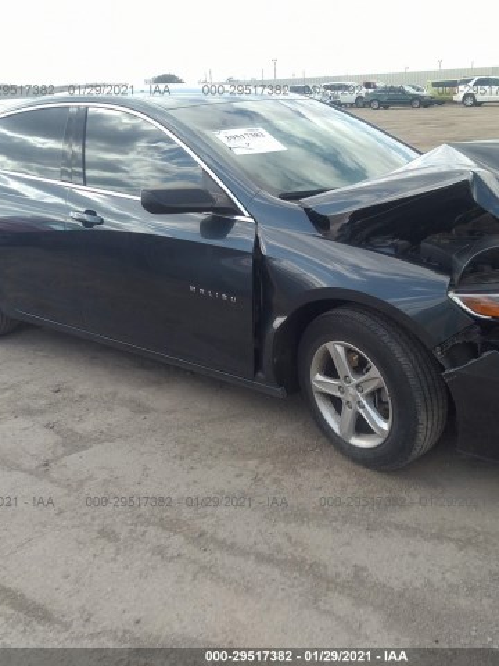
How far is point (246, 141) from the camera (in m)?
3.705
